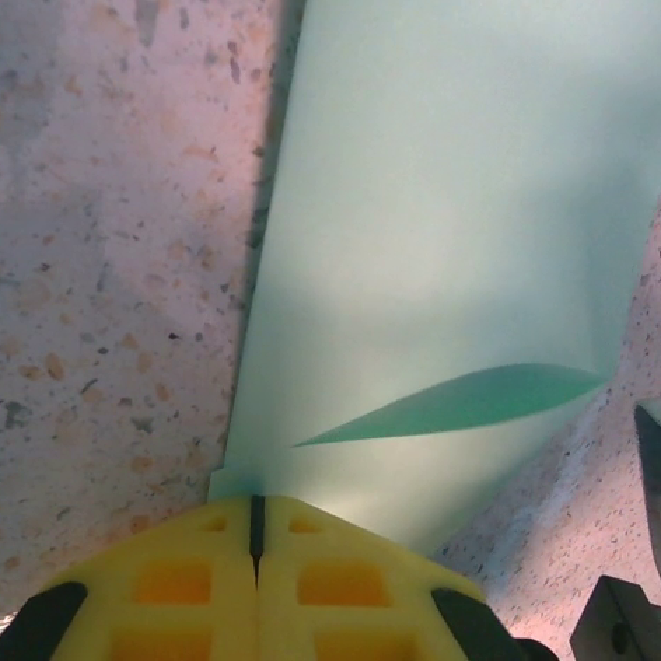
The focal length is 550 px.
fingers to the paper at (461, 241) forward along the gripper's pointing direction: 2.4 cm
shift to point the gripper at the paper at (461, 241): right by 3.5 cm and up by 4.3 cm
